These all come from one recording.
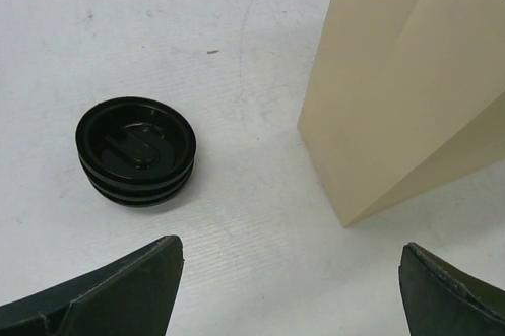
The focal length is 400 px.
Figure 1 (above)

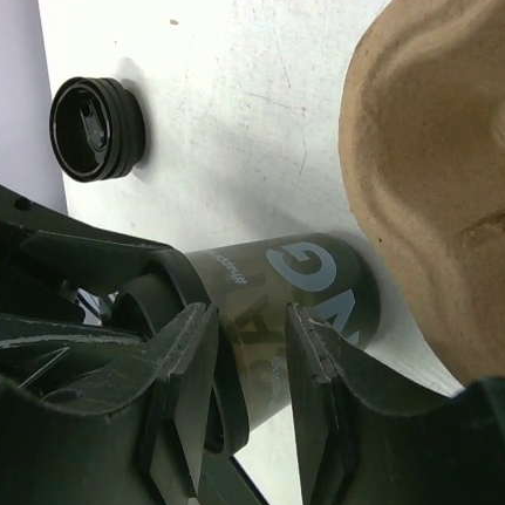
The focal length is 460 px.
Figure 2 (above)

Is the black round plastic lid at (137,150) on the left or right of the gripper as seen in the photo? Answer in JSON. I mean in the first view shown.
{"value": "left"}

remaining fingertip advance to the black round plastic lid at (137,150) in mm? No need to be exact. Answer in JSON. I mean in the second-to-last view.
{"value_mm": 160}

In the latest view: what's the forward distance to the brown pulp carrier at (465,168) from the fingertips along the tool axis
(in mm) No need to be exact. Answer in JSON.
{"value_mm": 11}

